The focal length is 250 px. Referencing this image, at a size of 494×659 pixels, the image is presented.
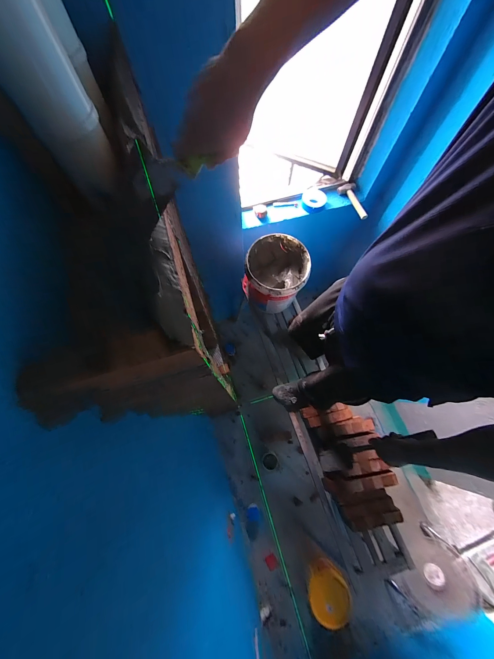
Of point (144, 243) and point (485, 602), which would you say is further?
point (485, 602)

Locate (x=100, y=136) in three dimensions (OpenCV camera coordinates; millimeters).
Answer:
(-266, -351, 445)

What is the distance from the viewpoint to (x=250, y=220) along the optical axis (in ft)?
4.385

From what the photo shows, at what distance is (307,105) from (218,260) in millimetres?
893

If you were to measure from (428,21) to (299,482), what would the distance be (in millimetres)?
2289

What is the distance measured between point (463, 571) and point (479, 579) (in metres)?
0.136

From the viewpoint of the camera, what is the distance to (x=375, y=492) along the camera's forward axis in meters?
0.977

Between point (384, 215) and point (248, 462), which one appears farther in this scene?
point (248, 462)

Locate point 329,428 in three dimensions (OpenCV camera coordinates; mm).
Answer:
(375, 451, 1117)

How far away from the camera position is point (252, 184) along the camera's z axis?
2072 mm

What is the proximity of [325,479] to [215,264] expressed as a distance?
1212 millimetres

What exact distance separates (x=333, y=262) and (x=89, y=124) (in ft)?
4.693

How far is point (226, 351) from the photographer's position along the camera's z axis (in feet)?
7.084

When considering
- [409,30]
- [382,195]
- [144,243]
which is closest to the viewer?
[144,243]

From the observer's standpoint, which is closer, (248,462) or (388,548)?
(388,548)

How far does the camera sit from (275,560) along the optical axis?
1624 mm

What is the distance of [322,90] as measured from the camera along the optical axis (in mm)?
1171

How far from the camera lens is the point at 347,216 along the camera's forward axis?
4.575 ft

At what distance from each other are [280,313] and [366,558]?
1175mm

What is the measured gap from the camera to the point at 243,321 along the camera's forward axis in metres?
2.336

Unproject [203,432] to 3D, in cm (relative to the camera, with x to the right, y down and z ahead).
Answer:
(-37.8, 89.5, 212.4)

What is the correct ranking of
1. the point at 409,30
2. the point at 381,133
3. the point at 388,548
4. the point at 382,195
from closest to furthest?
the point at 409,30, the point at 388,548, the point at 381,133, the point at 382,195

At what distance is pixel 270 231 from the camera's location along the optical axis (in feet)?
4.779
